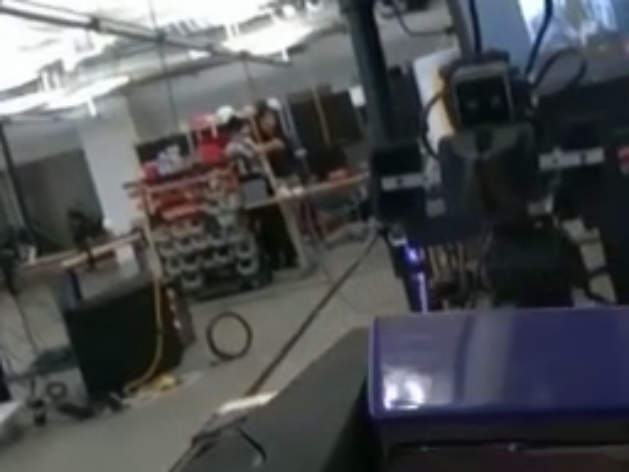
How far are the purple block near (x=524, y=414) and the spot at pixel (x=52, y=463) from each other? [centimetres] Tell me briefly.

Estimated: 387 centimeters.

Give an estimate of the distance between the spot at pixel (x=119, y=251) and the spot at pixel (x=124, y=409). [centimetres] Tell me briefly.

approx 134 centimeters

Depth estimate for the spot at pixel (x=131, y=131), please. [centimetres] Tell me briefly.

Close to 525 centimeters.

